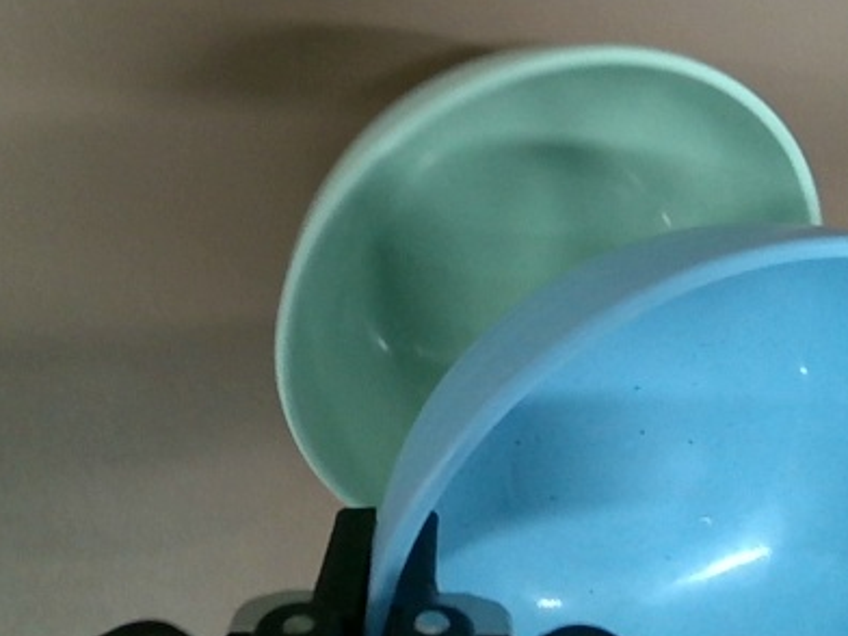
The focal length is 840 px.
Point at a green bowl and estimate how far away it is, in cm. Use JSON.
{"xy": [496, 239], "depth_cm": 23.2}
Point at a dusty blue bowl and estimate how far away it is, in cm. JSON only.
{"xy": [779, 498], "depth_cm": 18.4}
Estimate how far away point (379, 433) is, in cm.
22.6
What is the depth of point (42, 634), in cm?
26.4
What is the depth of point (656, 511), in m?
0.185
